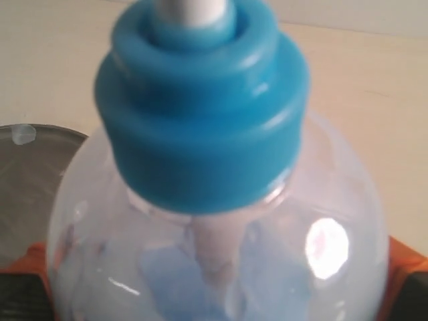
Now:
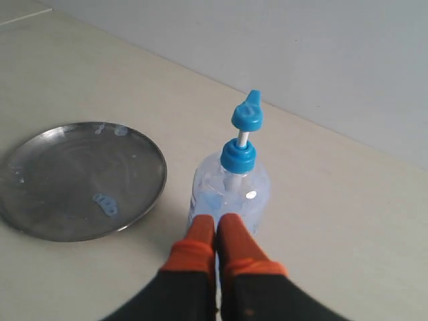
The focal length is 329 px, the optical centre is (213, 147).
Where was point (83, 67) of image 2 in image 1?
out of view
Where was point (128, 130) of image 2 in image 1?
[37, 130]
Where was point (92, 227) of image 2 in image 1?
out of view
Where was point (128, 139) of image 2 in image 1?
[41, 145]
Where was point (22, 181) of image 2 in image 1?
out of view
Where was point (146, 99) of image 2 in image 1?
[53, 66]
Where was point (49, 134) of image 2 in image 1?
out of view
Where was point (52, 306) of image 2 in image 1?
out of view
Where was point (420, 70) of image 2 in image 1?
out of view
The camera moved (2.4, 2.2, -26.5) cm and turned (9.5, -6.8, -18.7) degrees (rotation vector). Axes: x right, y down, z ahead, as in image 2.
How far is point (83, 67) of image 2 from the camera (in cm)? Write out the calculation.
Same point in image 1: out of view, so can't triangulate
Estimated depth ~ 81.7 cm
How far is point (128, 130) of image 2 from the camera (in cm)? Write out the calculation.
Same point in image 1: (37, 130)
Lens distortion: small
Without the rotation = (37, 130) rotated by (-9.5, 6.8, 18.7) degrees = (90, 137)
Disparity in x = 90 - 128 = -38 px
Pixels from centre = 90 - 213 = -123 px
Depth = (focal length * move right - pixels from centre * move ahead) / disparity = (329 * 2.4 - (-123) * (-26.5)) / (-38) = (789.6 - 3259.5) / (-38) = -2469.9 / (-38) = 65.0 cm
